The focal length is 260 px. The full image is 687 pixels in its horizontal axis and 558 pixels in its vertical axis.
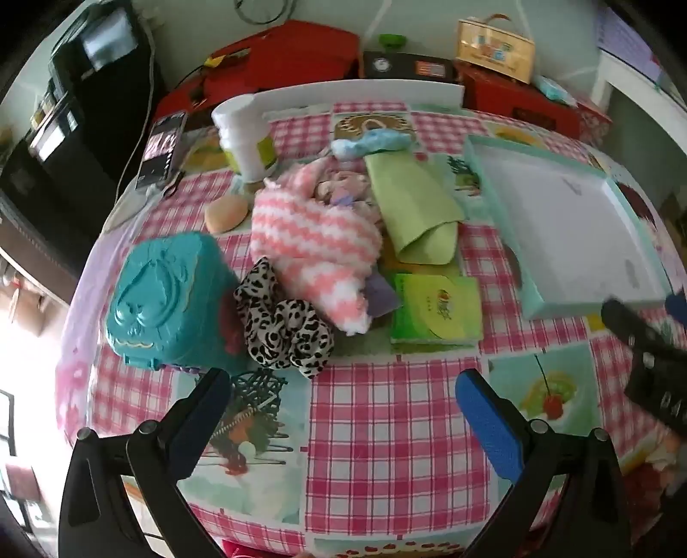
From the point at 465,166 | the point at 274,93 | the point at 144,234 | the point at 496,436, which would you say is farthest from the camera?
the point at 274,93

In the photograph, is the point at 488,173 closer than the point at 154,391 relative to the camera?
No

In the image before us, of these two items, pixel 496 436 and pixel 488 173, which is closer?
pixel 496 436

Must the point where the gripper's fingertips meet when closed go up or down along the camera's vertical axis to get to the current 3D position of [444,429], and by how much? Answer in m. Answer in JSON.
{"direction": "down", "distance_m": 0.049}

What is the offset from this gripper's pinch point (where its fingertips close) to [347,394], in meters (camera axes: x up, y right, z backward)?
(-0.030, 0.004, -0.033)

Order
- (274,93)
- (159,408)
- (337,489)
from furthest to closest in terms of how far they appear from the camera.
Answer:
(274,93), (159,408), (337,489)

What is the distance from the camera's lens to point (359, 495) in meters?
0.128

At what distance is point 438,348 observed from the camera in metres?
0.168

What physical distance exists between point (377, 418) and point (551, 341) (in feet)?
0.465

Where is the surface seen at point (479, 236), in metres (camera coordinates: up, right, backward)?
(0.052, 0.120, -0.206)

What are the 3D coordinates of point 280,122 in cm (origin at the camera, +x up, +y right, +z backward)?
(28.7, -10.2, -36.1)

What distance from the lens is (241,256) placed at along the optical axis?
233 mm

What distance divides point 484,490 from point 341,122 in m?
0.449

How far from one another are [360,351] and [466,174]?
0.222 meters

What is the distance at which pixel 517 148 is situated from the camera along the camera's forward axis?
23.0 centimetres

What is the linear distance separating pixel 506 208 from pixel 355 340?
0.193 metres

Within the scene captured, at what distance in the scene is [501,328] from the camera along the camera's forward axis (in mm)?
165

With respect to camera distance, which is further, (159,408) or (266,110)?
(266,110)

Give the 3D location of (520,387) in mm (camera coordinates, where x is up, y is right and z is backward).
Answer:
(-63, 121, -142)

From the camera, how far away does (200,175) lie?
12.87 inches

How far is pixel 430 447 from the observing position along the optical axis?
0.450 feet

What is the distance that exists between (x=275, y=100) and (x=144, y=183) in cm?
27.5

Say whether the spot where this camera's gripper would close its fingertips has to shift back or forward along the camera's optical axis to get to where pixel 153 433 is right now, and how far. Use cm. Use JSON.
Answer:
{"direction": "back", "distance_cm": 7.5}

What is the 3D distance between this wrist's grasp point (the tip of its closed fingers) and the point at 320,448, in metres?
0.067

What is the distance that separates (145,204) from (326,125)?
1.009 feet

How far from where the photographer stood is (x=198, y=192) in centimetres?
30.5

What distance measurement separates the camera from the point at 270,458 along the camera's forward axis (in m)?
0.147
